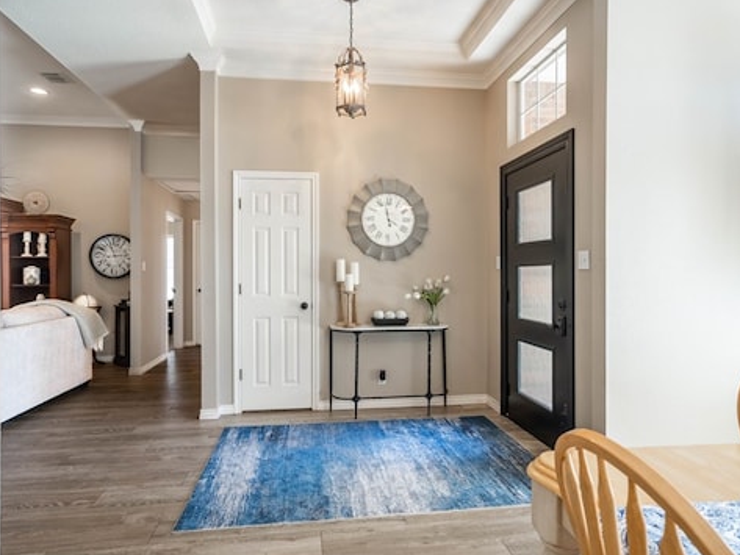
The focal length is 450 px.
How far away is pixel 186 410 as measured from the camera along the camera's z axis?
3919 millimetres

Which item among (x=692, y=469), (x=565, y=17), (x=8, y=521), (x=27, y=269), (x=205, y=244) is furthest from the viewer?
(x=27, y=269)

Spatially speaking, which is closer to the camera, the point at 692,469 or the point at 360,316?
the point at 692,469

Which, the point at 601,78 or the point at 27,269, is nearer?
the point at 601,78

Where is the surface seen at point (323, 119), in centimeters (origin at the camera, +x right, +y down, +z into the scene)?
(-41, -137, 392)

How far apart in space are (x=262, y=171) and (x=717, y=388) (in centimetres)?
348

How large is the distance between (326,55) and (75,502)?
350cm

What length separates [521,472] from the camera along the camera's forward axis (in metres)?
2.69

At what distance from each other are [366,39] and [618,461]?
12.0 ft

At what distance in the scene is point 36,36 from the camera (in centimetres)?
327

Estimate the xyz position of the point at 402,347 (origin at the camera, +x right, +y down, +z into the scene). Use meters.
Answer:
(0.29, 0.63, 4.05)

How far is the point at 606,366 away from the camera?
2384 millimetres

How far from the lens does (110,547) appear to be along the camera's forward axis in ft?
6.42

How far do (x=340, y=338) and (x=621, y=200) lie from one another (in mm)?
2436

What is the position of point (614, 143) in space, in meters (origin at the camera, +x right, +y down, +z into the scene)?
(1.29, -0.71, 2.39)

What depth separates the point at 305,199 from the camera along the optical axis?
3917mm

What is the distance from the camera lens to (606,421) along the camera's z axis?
93.3 inches

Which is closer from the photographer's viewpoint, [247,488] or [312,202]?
[247,488]

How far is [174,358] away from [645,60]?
241 inches

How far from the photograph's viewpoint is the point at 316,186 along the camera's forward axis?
3913 millimetres

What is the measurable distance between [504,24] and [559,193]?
131 centimetres

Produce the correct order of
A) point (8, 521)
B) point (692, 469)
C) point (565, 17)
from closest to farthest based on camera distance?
point (692, 469)
point (8, 521)
point (565, 17)

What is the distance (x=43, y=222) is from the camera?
5382 mm
